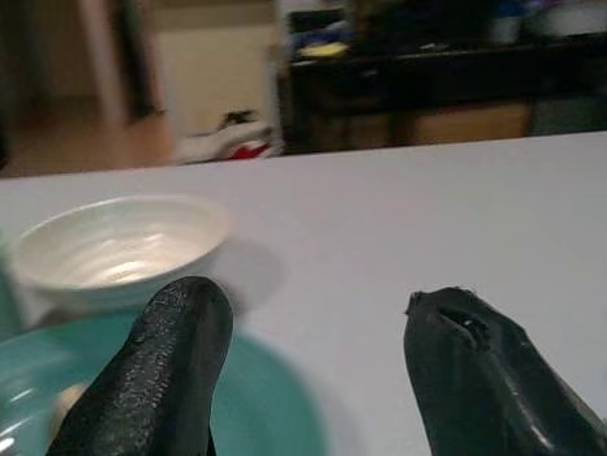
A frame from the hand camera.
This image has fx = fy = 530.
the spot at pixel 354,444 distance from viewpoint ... 26.3 centimetres
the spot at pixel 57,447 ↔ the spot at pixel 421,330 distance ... 6.1 centimetres
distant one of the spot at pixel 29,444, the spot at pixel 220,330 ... the spot at pixel 29,444
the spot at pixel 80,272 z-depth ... 38.8 centimetres
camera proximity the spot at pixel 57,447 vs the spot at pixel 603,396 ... the spot at pixel 57,447
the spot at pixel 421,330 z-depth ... 9.3 centimetres
